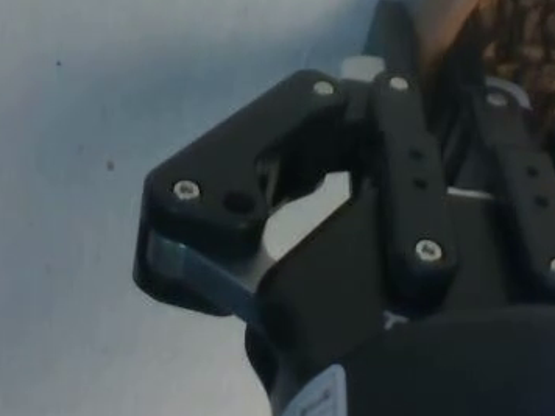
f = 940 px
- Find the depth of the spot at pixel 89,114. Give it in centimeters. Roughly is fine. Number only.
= 28
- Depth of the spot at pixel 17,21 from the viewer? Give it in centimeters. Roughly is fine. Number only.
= 26
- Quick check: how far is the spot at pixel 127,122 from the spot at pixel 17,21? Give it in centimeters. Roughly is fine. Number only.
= 4
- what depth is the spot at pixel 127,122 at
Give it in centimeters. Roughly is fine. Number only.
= 28
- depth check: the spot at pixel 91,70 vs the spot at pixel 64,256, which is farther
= spot at pixel 64,256
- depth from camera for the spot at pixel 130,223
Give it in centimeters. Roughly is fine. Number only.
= 31
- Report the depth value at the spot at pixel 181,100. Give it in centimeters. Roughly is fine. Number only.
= 28
